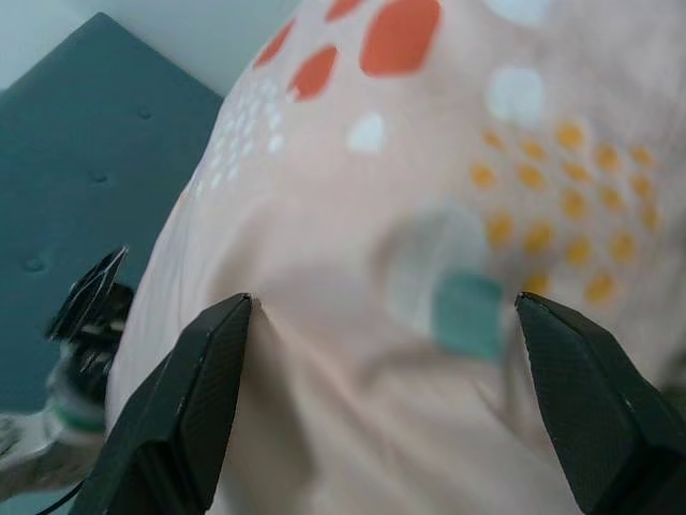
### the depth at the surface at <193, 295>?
Roughly 0.128 m from the viewpoint.

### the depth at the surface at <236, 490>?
Roughly 0.095 m from the viewpoint.

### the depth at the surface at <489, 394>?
Roughly 0.094 m from the viewpoint.

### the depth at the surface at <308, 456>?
Roughly 0.097 m from the viewpoint.

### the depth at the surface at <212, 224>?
Roughly 0.138 m from the viewpoint.

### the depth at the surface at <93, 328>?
Roughly 0.292 m from the viewpoint.

